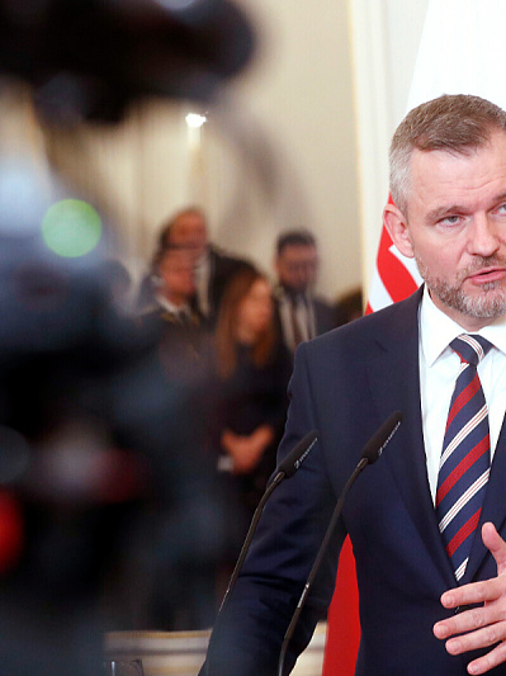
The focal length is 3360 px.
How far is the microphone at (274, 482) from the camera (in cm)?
324.9
